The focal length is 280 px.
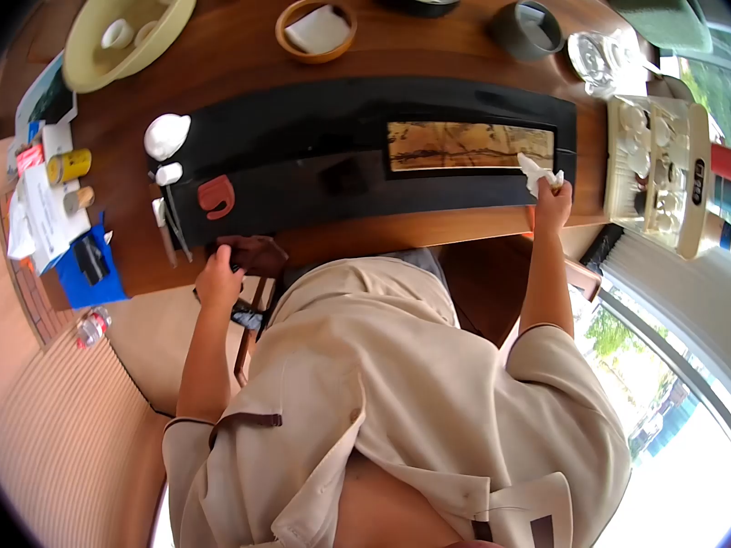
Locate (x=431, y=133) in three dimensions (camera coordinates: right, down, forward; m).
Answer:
(0.115, -0.250, 0.449)

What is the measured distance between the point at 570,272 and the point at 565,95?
638 mm

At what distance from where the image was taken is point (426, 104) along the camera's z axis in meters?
0.424

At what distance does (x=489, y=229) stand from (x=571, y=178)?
0.266 meters

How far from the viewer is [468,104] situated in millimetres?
433

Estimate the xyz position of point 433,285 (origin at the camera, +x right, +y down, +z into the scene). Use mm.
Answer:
(119, 20, 485)

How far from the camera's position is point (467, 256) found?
1.306m

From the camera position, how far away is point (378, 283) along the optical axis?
15.18 inches

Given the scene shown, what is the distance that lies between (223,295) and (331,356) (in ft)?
0.960

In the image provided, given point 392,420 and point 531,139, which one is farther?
point 531,139

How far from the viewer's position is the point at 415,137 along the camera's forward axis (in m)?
0.447

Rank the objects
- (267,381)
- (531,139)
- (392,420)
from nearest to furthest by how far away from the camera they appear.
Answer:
(392,420) → (267,381) → (531,139)

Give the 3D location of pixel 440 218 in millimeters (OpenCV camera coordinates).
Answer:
(151, -112, 547)

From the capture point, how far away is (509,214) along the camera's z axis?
57.7 centimetres

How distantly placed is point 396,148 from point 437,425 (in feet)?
1.417

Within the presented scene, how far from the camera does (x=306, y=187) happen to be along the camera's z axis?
472mm

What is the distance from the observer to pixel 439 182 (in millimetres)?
499

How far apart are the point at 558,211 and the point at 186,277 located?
727 millimetres

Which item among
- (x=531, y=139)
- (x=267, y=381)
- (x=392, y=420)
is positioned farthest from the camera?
(x=531, y=139)

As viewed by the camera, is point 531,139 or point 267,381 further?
point 531,139

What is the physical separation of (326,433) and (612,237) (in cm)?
245.7

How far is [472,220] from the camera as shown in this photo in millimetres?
565
